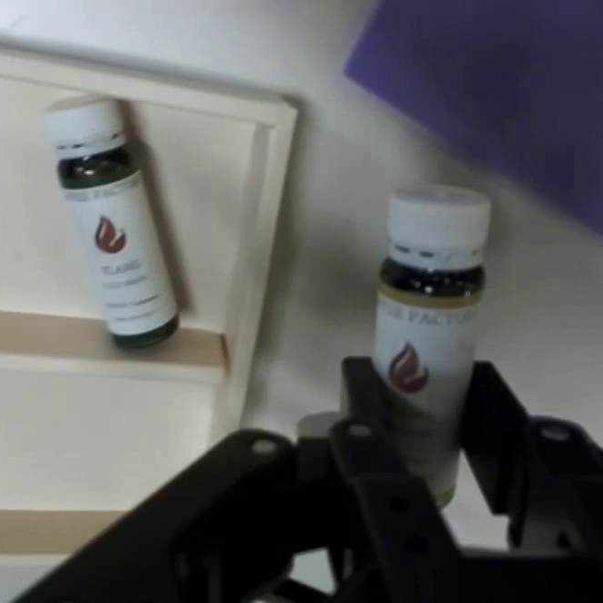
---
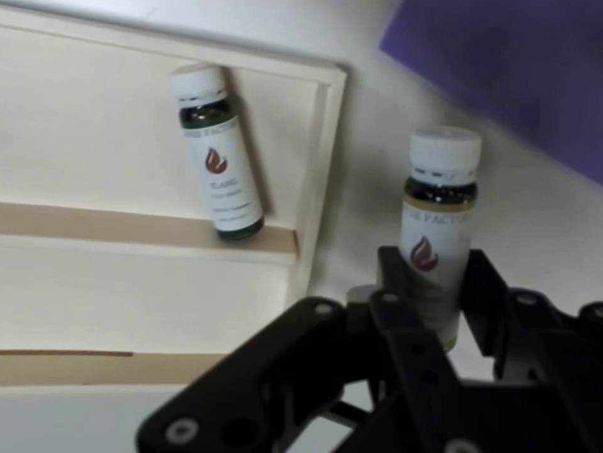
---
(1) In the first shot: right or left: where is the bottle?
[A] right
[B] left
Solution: B
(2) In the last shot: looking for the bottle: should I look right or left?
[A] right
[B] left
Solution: B
